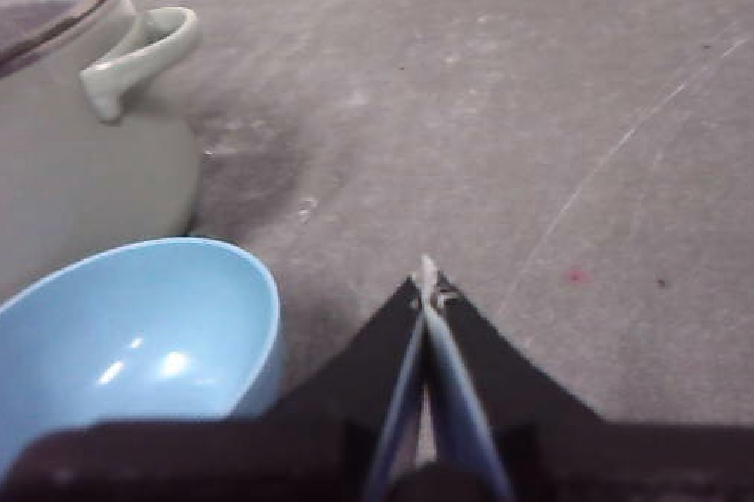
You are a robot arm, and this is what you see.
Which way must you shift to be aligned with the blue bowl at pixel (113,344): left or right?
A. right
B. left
B.

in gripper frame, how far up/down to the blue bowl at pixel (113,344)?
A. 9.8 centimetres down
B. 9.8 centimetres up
A.

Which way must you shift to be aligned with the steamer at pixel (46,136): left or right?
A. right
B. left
B.

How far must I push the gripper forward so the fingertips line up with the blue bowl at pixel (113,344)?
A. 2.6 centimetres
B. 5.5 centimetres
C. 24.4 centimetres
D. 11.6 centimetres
D.

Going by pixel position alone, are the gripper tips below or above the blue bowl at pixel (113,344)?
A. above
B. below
A.

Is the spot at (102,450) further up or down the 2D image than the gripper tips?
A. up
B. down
B.

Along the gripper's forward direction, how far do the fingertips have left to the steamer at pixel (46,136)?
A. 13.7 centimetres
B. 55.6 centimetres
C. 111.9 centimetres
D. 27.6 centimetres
A.

